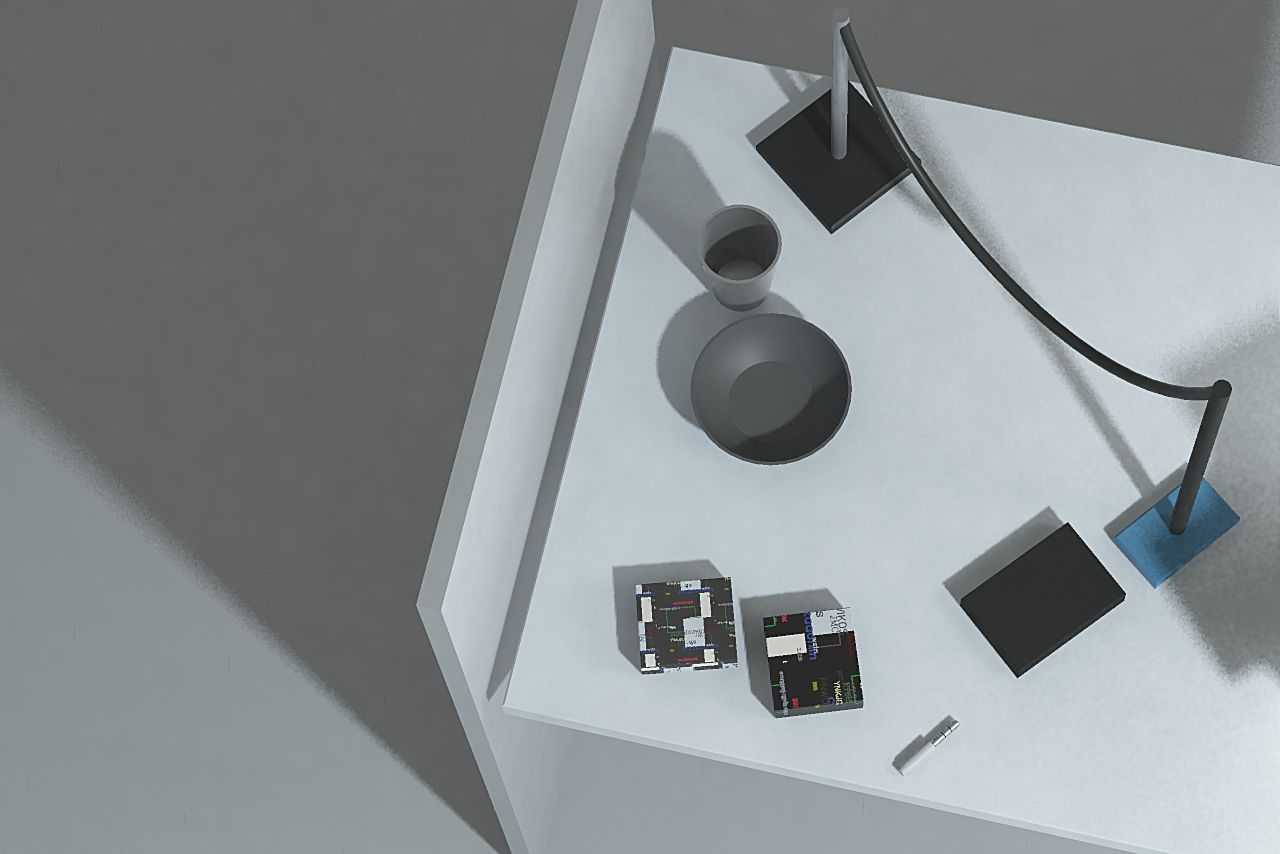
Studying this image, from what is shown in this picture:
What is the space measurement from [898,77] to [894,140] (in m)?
0.994

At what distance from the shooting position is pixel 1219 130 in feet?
12.825

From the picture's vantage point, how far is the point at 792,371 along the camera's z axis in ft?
10.154

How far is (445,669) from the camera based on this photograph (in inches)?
113.94

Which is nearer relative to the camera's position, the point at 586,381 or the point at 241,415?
the point at 586,381

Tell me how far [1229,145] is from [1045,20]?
0.254 metres

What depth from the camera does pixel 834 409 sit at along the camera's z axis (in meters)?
3.064

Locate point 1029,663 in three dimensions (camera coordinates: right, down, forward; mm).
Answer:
(332, 201, 2979)

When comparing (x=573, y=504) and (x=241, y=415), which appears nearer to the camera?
(x=573, y=504)

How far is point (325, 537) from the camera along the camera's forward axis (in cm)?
380.2

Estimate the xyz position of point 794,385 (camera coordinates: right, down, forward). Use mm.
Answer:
(137, -37, 3091)

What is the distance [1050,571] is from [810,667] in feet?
0.734

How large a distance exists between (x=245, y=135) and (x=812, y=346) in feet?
3.595

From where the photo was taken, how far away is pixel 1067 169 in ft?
10.336

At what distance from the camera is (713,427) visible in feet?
10.043

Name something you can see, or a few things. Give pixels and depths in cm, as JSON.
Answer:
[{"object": "bowl", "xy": [771, 389], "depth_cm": 309.1}]

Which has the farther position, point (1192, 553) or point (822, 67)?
point (822, 67)

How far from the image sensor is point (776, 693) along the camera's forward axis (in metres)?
2.975
